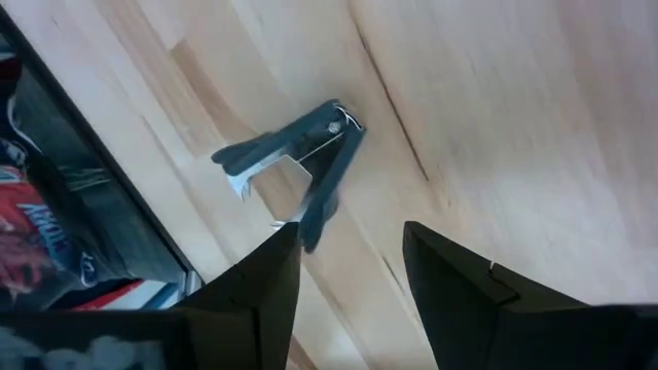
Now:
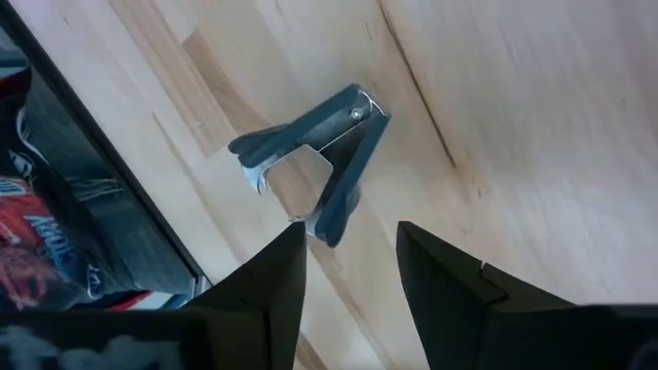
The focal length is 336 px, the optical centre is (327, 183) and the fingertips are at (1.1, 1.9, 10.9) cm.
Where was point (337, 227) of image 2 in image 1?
[315, 232]
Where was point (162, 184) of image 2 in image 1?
[152, 183]
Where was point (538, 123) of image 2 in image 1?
[501, 140]
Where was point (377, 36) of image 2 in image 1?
[353, 53]
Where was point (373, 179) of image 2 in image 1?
[351, 188]
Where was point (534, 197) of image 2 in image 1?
[497, 208]
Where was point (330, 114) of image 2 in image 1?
[309, 128]
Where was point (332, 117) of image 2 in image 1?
[311, 130]
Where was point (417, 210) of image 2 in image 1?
[393, 216]
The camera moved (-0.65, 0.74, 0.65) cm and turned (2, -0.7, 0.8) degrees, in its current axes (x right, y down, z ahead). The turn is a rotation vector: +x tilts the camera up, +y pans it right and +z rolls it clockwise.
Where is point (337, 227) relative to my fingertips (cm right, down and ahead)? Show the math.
In image 1: (315, 232)
Lens distortion: small
Without the rotation = (315, 232) rotated by (-2, 0.7, -0.8) degrees = (320, 244)
Shift in x = 320 - 337 = -17 px
Pixels from centre = 320 - 327 = -7 px
Depth = (focal length * move right - pixels from centre * move ahead) / shift = (336 * (-0.65) - (-7) * 0.65) / (-17) = (-218.4 - (-4.55)) / (-17) = -213.85 / (-17) = 12.6 cm
Right of the camera = (x - centre x) * depth / focal length = (337 - 327) * 12.6 / 336 = 0.4 cm
Down from the camera = (y - centre y) * depth / focal length = (227 - 183) * 12.6 / 336 = 1.6 cm
Offset = (right, down, depth) - fingertips = (0.4, 1.6, 12.6) - (1.1, 1.9, 10.9) = (-0.7, -0.3, 1.7) cm
Between the fingers? no
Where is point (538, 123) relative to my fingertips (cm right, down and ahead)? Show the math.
In image 1: (501, 140)
Lens distortion: small
Without the rotation = (501, 140) rotated by (-2, 0.7, -0.8) degrees = (505, 149)
Shift in x = 505 - 538 = -33 px
Pixels from centre = 505 - 327 = 178 px
Depth = (focal length * move right - pixels from centre * move ahead) / shift = (336 * (-0.65) - 178 * 0.65) / (-33) = (-218.4 - 115.7) / (-33) = -334.1 / (-33) = 10.1 cm
Right of the camera = (x - centre x) * depth / focal length = (538 - 327) * 10.1 / 336 = 6.3 cm
Down from the camera = (y - centre y) * depth / focal length = (123 - 183) * 10.1 / 336 = -1.8 cm
Offset = (right, down, depth) - fingertips = (6.3, -1.8, 10.1) - (1.1, 1.9, 10.9) = (5.2, -3.7, -0.8) cm
Between the fingers? no
